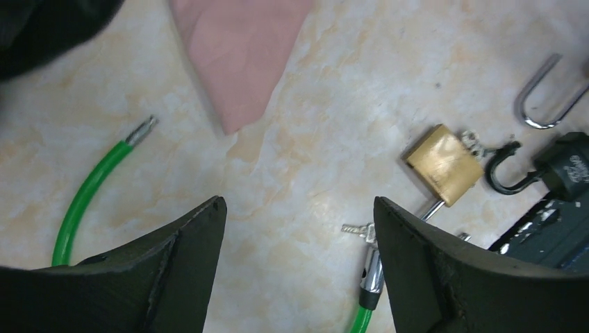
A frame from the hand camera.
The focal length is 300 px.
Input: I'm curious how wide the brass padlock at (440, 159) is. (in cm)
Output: It measures about 7 centimeters.
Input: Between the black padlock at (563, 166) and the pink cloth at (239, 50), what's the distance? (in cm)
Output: The distance is about 33 centimeters.
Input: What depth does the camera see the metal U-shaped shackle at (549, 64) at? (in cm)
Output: 31 centimeters from the camera.
